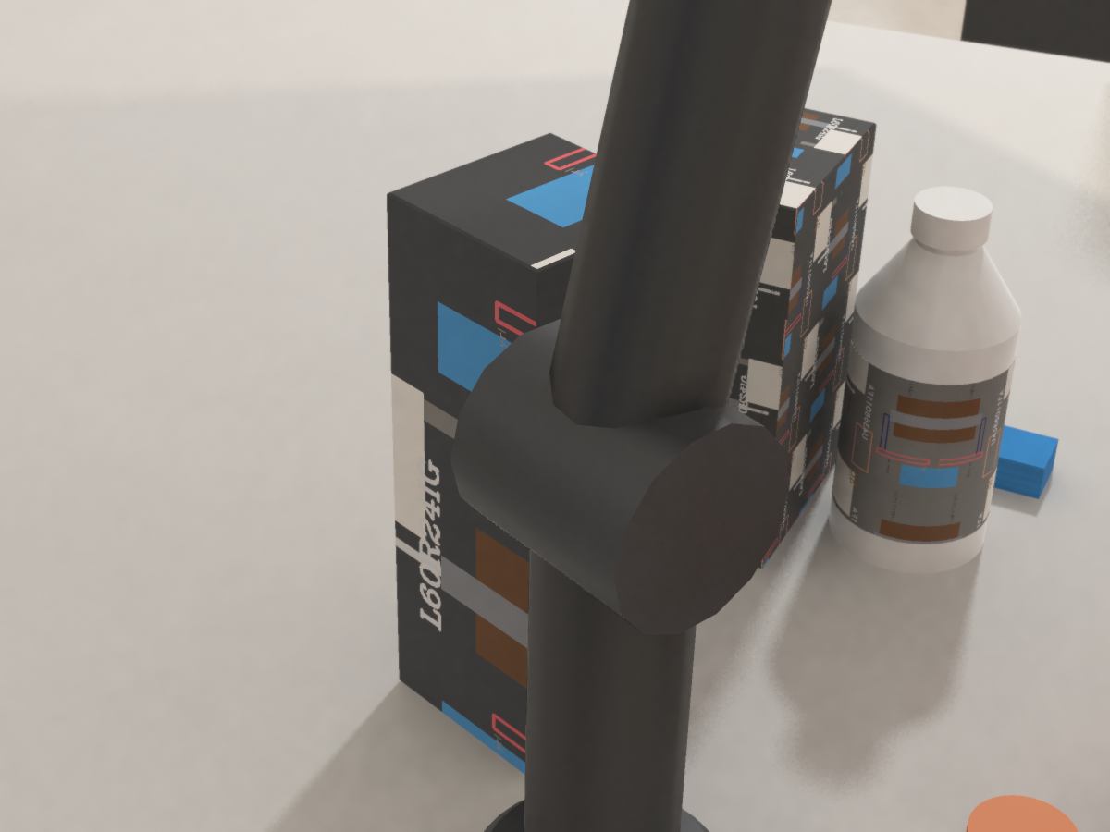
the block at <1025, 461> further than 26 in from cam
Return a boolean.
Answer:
True
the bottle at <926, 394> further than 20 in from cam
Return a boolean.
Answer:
True
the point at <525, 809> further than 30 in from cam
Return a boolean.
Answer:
False
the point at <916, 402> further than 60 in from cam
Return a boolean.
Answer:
False
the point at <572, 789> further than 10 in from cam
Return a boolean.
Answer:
True
